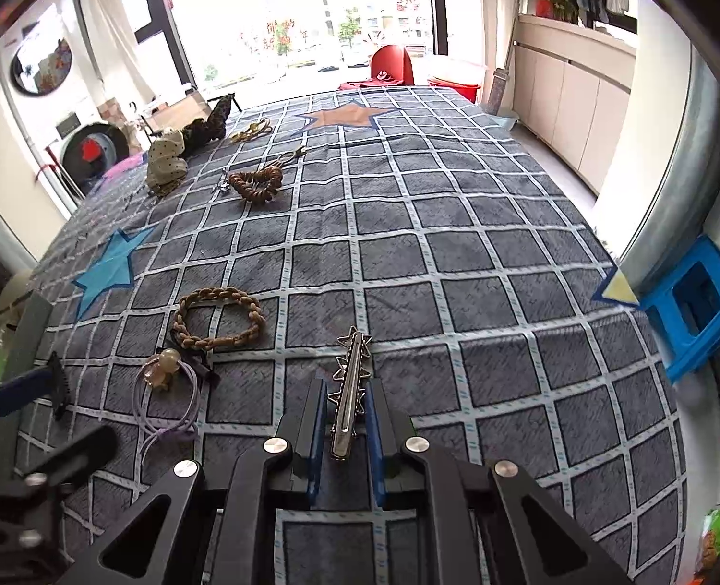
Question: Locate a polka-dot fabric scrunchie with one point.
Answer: (167, 156)

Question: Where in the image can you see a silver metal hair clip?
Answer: (349, 396)

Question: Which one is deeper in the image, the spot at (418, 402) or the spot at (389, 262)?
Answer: The spot at (389, 262).

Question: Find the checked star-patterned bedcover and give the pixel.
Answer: (448, 256)

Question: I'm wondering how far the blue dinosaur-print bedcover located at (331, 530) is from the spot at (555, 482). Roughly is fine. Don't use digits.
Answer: Blue dinosaur-print bedcover not visible.

